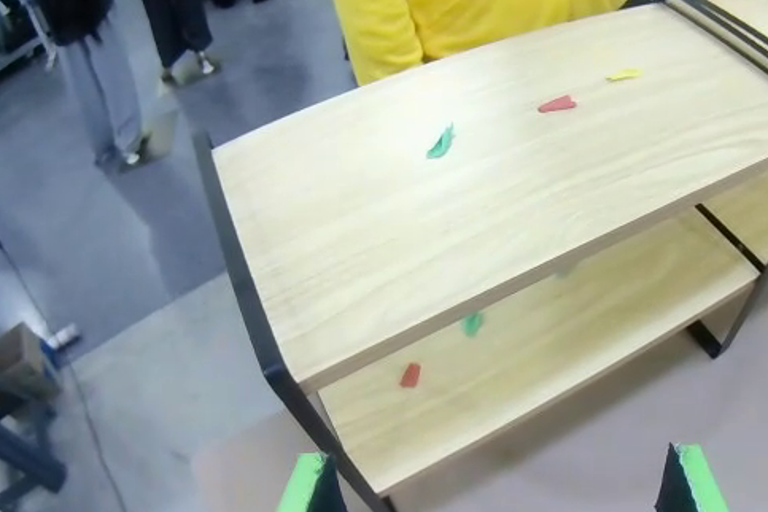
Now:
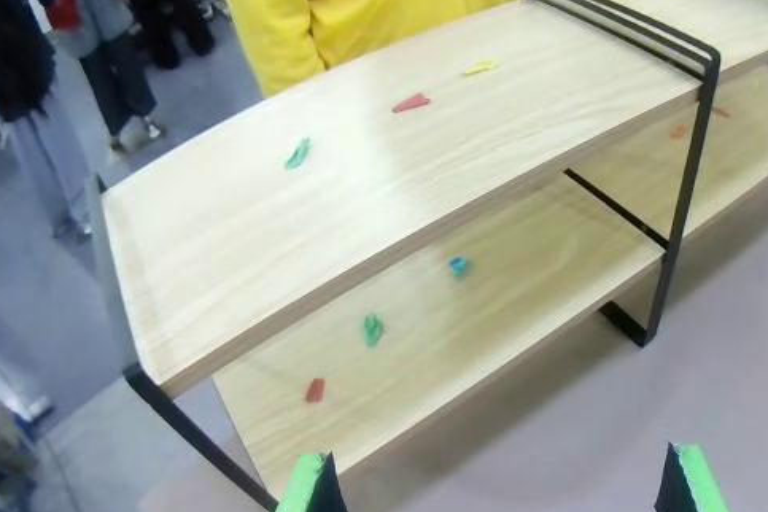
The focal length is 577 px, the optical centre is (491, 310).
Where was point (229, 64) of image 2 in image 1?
[292, 6]
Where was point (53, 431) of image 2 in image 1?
[79, 360]
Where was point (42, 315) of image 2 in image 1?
[77, 242]
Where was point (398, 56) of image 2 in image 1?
[537, 48]
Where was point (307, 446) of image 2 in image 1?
[403, 431]
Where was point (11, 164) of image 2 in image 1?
[58, 86]
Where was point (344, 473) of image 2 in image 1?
[439, 461]
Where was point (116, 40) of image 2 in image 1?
out of view
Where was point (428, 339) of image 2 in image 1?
[528, 334]
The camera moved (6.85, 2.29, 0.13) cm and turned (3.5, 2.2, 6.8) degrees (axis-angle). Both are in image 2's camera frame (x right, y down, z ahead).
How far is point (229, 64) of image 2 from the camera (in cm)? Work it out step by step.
In image 1: (292, 6)
Lens distortion: too large to triangulate
Estimated depth ≈ 298.0 cm
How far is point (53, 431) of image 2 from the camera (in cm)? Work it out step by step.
In image 1: (79, 360)
Lens distortion: too large to triangulate
Estimated depth ≈ 157.7 cm
